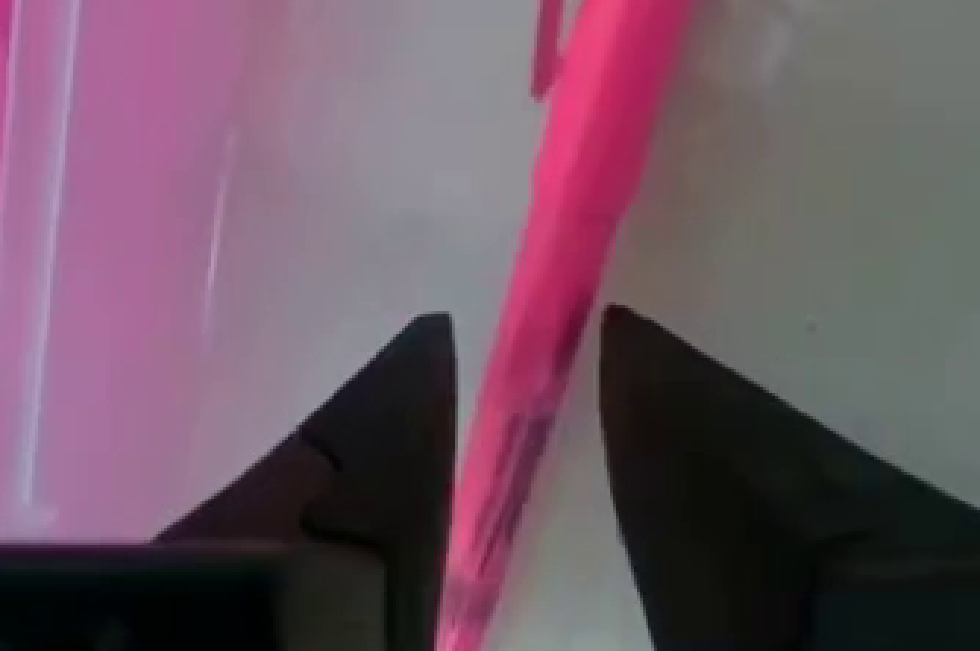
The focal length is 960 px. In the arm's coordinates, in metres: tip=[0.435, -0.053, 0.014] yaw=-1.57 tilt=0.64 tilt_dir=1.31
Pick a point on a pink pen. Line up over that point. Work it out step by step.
Pink pen: pixel (620, 95)
Going straight down, the gripper lands at: (540, 337)
Error right in the picture ≈ 0.008 m
Error up in the picture ≈ 0.028 m
Picture right, in the arm's axes = (cos(yaw), sin(yaw)) = (cos(-1.57), sin(-1.57)) = (0.001, -1.000)
Picture up, in the arm's axes = (-sin(yaw), cos(yaw)) = (1.000, 0.001)
Move = error right × picture right + error up × picture up = 0.008 × (0.001, -1.000) + 0.028 × (1.000, 0.001) = (0.028, -0.008) m
New position = tip + move = (0.435, -0.053) + (0.028, -0.008) = (0.463, -0.061) m
Length of the move = √(0.028² + (-0.008)²) = 0.029 m
Lined up to begin with (within 0.02 m)? 0.029 ≥ 0.02, so no
